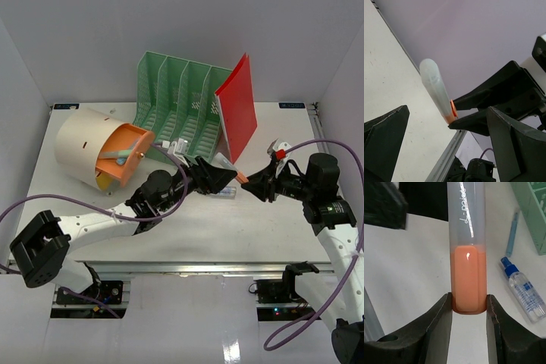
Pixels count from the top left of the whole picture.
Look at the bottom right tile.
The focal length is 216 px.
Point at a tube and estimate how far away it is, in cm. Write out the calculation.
Position in the image: (467, 195)
Opposite edges: (449, 227), (484, 226)
Apparent size = √((484 - 449)² + (227 - 226)²) = 35 px
Physical size ≈ 2.2 cm
Depth = focal length × physical size / apparent size = 216 × 2.2 / 35 = 13.6 cm
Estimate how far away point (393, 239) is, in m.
0.467
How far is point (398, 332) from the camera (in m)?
0.082
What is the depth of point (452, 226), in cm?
13.4
